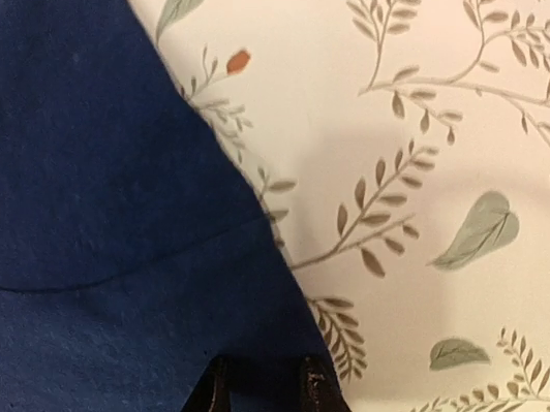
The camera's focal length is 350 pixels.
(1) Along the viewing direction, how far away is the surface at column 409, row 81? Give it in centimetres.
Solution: 9.4
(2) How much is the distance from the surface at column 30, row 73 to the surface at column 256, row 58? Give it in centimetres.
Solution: 8.2
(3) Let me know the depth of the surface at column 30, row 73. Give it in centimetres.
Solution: 9.8
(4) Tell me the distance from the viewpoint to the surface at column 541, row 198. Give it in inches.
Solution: 3.6
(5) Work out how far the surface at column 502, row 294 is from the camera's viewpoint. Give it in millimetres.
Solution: 94
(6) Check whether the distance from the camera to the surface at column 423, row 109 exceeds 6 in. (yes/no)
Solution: No
